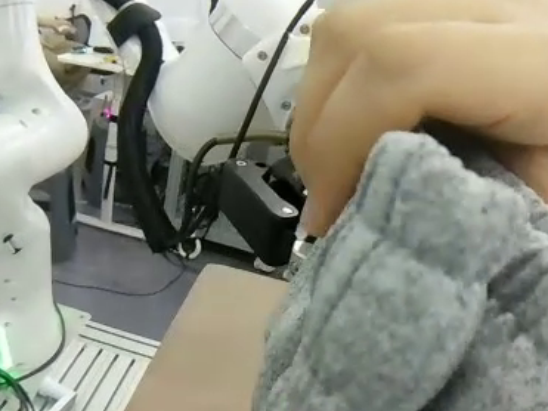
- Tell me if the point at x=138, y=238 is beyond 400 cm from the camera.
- no
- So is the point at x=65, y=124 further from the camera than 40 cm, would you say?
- yes
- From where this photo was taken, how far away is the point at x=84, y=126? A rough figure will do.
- 72 cm
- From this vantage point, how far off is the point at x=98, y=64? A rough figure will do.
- 236 cm
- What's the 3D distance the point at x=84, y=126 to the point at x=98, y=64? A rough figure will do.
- 181 cm
